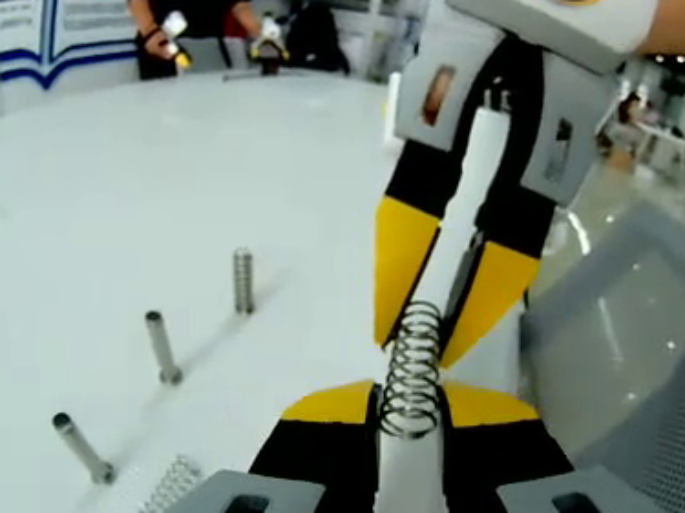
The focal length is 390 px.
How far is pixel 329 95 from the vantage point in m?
1.192

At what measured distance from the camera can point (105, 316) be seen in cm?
27.5

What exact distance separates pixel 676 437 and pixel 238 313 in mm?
327

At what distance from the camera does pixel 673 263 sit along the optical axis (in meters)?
0.207

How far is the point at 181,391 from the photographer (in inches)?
9.33

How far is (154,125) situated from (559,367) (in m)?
0.790

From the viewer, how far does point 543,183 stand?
0.118 m

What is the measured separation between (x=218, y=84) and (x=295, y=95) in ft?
0.911

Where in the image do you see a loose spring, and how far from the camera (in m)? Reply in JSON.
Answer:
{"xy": [174, 490], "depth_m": 0.172}

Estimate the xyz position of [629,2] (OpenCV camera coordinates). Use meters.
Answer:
(0.088, -0.077, 0.076)

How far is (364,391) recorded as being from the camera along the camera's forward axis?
0.102 m

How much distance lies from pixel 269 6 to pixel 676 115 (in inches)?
221.14

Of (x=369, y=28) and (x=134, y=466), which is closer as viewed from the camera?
(x=134, y=466)

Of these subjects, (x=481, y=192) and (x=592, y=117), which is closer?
(x=592, y=117)

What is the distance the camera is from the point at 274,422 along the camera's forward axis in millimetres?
231

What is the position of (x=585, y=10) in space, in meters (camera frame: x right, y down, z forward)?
(0.077, -0.078, 0.088)

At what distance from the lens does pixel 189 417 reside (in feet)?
0.727

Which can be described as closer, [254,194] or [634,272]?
[634,272]
